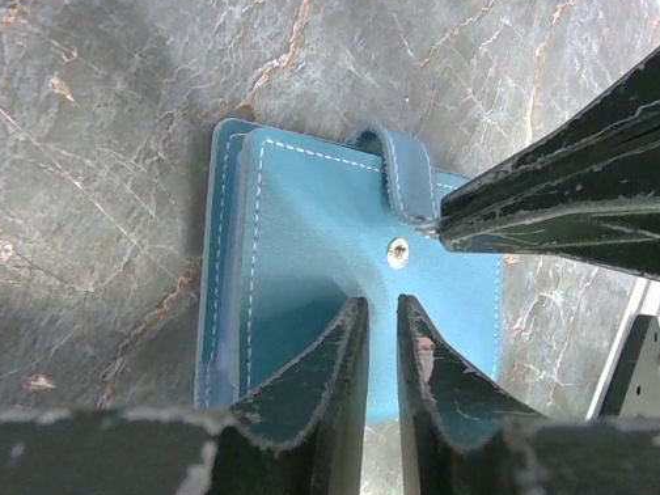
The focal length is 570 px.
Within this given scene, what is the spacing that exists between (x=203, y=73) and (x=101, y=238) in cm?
4.5

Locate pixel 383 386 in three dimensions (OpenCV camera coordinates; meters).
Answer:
(0.015, 0.039, 0.158)

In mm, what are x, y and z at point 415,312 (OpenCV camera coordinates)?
(19, 15, 126)

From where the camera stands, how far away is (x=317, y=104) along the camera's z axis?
0.160 m

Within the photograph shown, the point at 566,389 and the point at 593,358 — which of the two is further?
the point at 593,358

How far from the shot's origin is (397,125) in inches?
7.19

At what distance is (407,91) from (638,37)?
229mm

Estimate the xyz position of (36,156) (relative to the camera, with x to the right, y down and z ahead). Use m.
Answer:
(-0.056, -0.018, 0.114)

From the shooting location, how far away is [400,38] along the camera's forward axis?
7.17 inches

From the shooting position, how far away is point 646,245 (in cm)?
13.2

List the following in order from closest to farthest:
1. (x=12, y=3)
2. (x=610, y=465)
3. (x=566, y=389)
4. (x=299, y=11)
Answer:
1. (x=610, y=465)
2. (x=12, y=3)
3. (x=299, y=11)
4. (x=566, y=389)

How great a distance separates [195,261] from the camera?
0.137m

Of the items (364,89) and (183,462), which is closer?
(183,462)

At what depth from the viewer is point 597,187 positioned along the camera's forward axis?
0.346 ft

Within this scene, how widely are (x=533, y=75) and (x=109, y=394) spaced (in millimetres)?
209

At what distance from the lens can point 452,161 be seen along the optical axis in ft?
0.665

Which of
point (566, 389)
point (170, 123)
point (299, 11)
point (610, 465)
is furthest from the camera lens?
point (566, 389)

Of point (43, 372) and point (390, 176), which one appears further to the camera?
point (390, 176)

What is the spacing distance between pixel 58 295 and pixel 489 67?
0.569ft

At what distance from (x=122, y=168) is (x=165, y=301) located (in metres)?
0.031

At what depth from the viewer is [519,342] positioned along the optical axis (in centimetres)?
23.7

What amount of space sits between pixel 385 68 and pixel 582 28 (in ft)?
0.509

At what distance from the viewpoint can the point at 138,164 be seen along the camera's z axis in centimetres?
12.7
